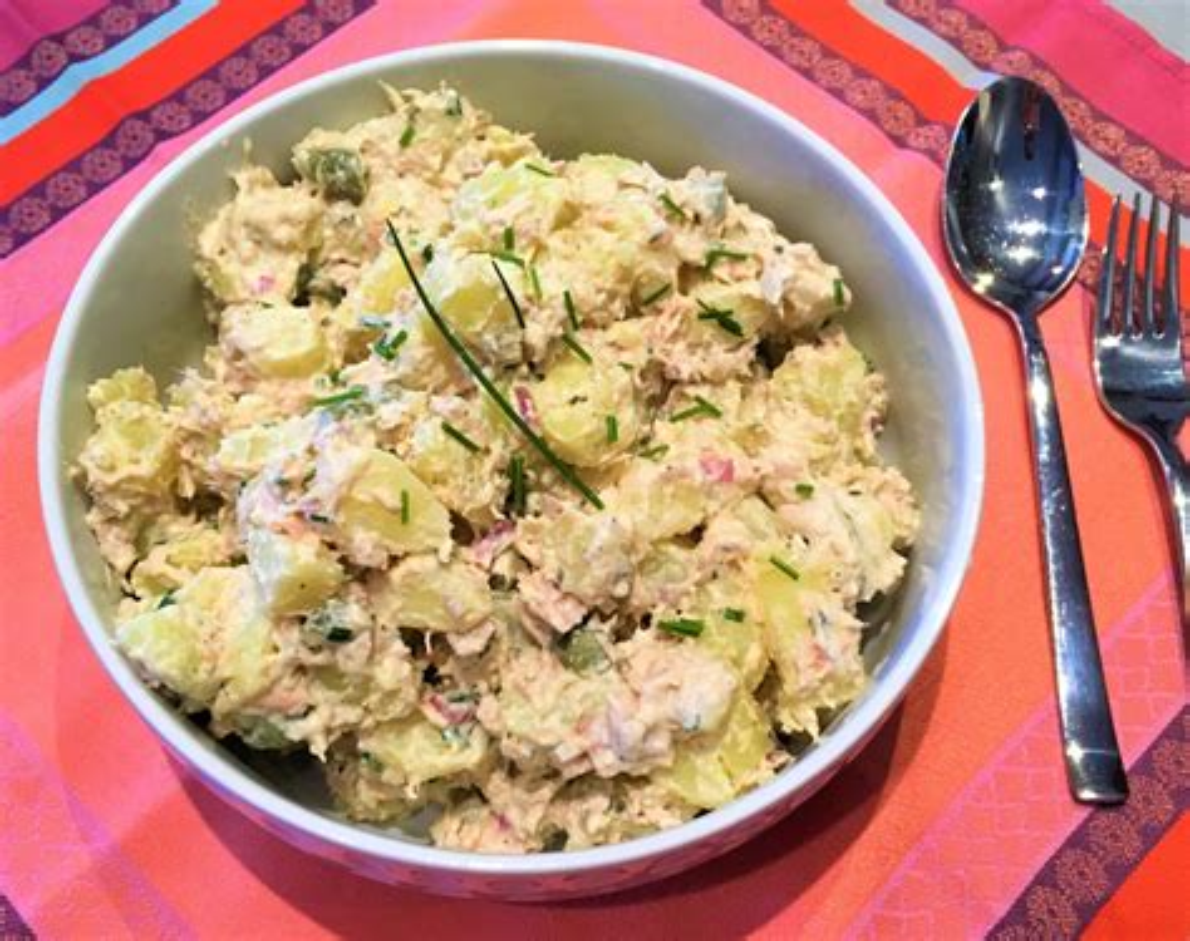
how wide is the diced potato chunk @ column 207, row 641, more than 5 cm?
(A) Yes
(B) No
B
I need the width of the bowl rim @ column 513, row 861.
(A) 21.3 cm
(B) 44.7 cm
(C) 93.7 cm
A
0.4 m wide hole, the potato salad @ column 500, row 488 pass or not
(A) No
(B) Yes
B
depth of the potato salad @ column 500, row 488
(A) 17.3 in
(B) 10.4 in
A
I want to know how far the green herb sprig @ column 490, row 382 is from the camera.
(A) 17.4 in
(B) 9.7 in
A
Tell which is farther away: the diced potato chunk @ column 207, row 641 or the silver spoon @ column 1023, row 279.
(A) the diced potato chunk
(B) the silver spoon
B
